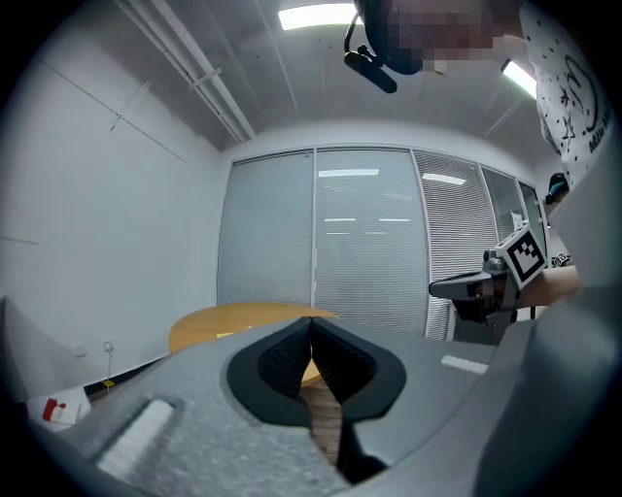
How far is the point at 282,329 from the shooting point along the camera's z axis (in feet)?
0.28

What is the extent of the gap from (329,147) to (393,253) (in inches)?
52.99

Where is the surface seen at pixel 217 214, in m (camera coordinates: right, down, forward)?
(-1.125, -0.399, 1.584)

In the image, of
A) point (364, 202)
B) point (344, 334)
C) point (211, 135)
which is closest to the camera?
point (344, 334)

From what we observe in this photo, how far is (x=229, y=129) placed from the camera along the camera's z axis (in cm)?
148.5

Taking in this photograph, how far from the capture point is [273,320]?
0.84m

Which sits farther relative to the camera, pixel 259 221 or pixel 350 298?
pixel 259 221

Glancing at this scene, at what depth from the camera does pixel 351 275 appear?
1.28m

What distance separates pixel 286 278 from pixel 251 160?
1.54 metres

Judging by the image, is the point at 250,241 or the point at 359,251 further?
the point at 250,241

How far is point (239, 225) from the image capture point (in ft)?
5.04

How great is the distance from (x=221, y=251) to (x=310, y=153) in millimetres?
1535

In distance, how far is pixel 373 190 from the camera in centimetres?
135.5

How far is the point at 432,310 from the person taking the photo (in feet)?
3.56

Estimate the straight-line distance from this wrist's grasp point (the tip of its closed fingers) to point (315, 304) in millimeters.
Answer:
1272

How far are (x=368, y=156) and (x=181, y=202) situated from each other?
6.948 feet

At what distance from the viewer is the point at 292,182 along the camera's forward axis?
1.51 metres

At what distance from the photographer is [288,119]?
1.67 m

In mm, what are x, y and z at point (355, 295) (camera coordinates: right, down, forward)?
(406, 440, 1249)

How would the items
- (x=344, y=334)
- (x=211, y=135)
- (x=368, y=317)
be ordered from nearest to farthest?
(x=344, y=334) < (x=368, y=317) < (x=211, y=135)

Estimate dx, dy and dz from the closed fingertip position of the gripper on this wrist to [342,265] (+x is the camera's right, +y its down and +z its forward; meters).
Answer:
(0.288, 0.117, 1.196)

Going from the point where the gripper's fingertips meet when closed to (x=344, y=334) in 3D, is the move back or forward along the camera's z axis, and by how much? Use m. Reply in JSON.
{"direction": "back", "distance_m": 0.030}

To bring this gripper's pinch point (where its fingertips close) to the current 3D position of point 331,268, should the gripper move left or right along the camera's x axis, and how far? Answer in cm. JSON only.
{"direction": "right", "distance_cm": 19.1}

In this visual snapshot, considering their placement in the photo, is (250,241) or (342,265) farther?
(250,241)

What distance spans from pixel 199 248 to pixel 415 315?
2414mm

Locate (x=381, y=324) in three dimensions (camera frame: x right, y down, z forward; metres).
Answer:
(0.651, 0.712, 1.167)

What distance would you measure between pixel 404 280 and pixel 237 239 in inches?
68.60
